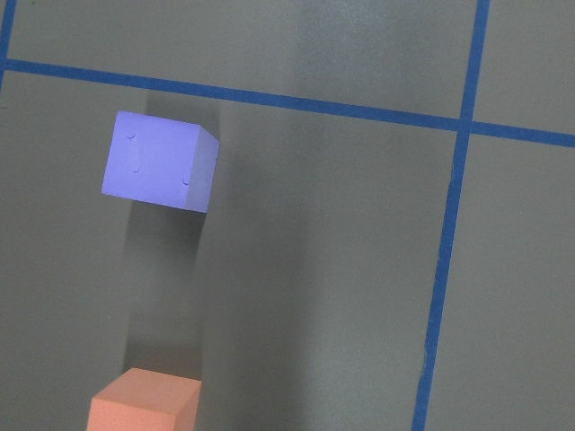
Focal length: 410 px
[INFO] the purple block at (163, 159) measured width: 79 mm
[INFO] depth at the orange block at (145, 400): 294 mm
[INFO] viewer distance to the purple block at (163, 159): 288 mm
